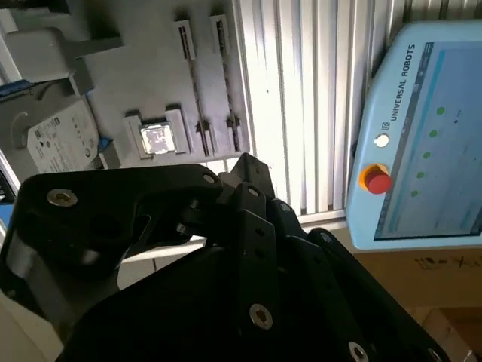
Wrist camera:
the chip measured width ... 3.6 centimeters.
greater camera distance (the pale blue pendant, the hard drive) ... The pale blue pendant.
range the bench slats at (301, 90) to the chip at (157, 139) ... 17.7 centimeters.
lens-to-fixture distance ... 31.8 centimeters.
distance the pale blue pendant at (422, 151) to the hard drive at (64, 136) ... 39.7 centimeters.
